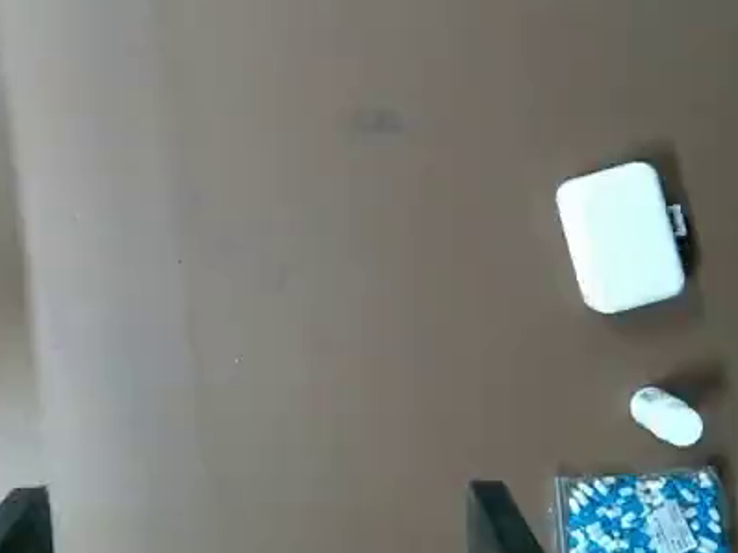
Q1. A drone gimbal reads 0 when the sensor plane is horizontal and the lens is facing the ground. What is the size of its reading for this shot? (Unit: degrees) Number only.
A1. 5

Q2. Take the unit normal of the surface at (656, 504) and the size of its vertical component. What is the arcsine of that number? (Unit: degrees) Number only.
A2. 82

